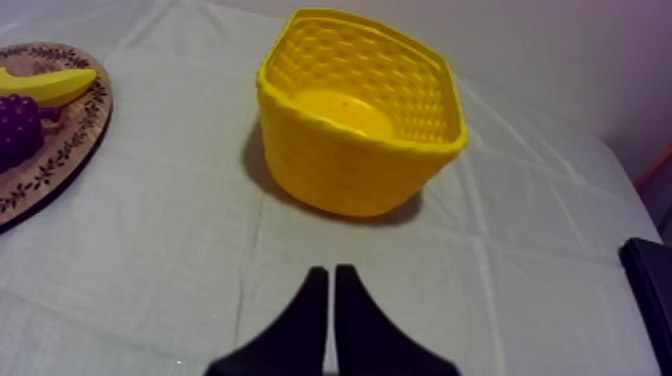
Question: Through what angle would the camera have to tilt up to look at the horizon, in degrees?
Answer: 45

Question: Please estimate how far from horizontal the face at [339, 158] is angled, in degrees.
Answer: 81

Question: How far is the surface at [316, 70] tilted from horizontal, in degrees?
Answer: 82

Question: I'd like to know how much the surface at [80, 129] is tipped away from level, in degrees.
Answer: 6

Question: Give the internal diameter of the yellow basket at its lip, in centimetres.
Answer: 21.1

